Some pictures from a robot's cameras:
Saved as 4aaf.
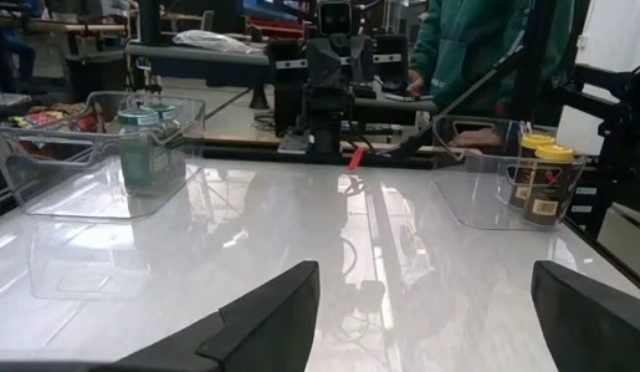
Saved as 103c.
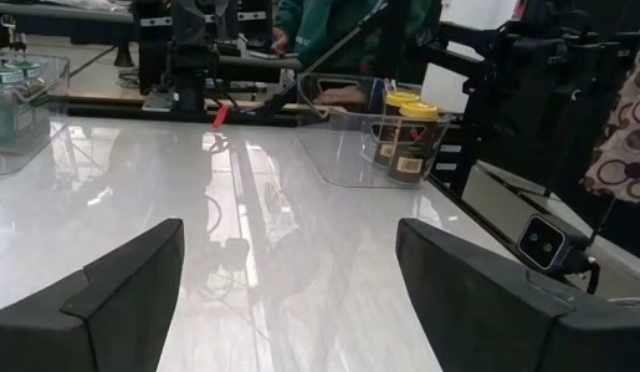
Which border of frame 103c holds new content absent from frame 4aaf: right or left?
right

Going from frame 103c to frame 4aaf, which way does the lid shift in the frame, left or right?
right

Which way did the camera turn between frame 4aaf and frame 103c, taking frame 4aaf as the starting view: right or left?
right

